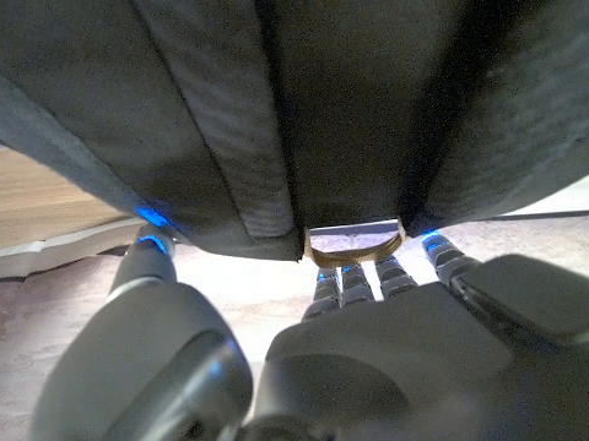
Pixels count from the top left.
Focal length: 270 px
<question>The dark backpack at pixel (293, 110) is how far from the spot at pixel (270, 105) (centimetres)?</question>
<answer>Approximately 1.1 centimetres.</answer>
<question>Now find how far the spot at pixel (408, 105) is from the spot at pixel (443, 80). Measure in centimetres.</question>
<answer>Approximately 0.9 centimetres.</answer>
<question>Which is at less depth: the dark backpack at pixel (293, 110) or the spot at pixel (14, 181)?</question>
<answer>The dark backpack at pixel (293, 110).</answer>
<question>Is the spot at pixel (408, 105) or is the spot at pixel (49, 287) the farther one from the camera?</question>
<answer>The spot at pixel (49, 287).</answer>
